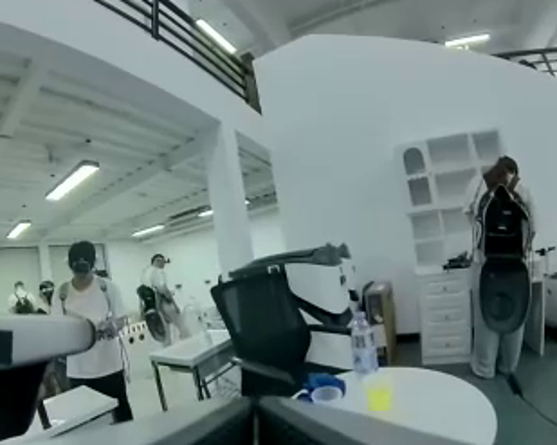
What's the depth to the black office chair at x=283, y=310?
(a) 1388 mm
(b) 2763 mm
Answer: a
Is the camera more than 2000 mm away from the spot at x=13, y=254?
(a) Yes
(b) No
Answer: a
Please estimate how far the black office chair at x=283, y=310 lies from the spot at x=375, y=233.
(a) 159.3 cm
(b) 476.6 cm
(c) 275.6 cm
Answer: a
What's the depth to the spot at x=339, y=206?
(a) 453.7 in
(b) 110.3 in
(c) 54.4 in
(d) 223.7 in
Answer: b
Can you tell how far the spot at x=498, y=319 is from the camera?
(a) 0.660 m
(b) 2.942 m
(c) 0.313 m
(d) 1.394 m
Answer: d
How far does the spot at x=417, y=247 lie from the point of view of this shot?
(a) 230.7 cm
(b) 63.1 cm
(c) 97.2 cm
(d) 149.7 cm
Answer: a
